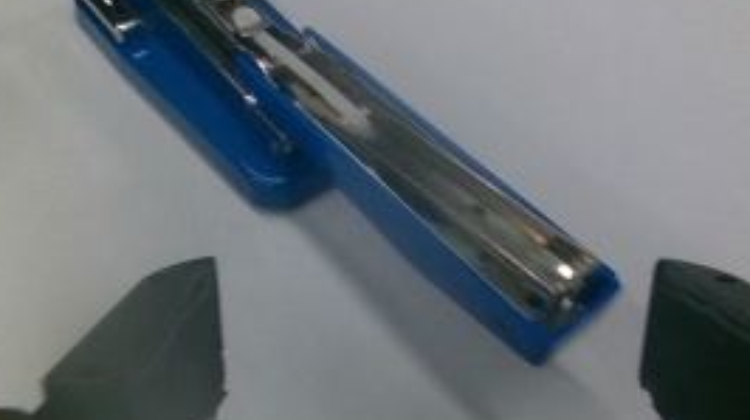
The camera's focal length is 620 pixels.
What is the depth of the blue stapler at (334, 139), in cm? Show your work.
Real span ≈ 4.3 cm
Opposite edges: (280, 206), (378, 86)
Span in pixels = √((378 − 280)² + (206 − 86)²) = 155 px
Depth = focal length × real span ÷ span in pixels = 620 × 4.3 ÷ 155 = 17.2 cm
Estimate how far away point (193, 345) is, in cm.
8.2
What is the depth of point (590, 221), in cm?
18.0
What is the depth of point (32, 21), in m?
0.224
